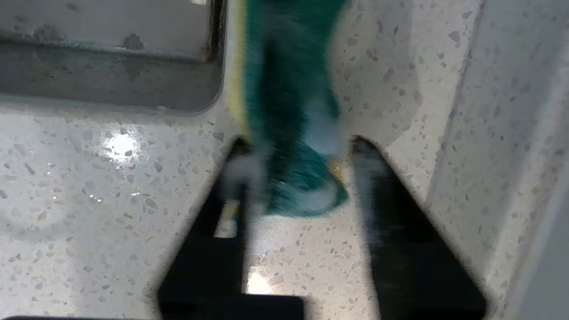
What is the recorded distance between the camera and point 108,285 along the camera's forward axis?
0.162 m

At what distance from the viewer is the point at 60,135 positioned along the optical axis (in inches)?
5.48

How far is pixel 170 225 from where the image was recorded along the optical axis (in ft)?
0.524

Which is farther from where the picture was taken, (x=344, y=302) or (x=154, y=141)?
(x=344, y=302)

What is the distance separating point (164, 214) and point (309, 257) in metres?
0.079

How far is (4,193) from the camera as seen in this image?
0.140 m

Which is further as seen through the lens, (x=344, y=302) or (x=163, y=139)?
(x=344, y=302)

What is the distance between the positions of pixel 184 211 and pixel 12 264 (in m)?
0.083

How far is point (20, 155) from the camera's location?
0.138 metres

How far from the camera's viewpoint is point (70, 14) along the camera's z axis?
293mm

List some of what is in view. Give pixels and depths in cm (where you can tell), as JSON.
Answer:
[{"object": "wet bench", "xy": [75, 185], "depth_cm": 14.5}, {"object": "sponge", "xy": [293, 98]}]

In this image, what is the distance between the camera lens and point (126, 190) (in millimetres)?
151

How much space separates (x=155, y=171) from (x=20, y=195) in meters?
0.060

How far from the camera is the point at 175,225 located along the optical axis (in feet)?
0.526

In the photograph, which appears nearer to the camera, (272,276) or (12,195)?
(12,195)

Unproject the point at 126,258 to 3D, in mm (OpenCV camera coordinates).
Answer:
(-79, 49, 160)

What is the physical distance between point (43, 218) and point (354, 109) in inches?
6.10

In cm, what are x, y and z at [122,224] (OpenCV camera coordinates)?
(-7.8, 3.1, 15.5)
